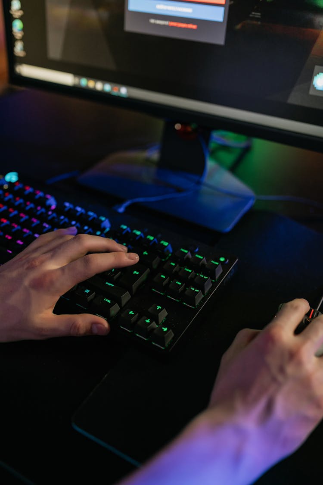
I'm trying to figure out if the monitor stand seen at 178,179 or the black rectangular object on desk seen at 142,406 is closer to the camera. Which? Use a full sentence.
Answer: Comparing how far the monitor stand seen at 178,179 and the black rectangular object on desk seen at 142,406 are from the camera, the nearer is the black rectangular object on desk.
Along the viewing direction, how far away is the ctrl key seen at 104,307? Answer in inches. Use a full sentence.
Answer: The camera sees the ctrl key seen at 104,307 at a depth of 23.0 in.
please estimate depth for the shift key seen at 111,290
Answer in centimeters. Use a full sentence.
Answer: The distance from the camera to the shift key seen at 111,290 is 59.8 cm.
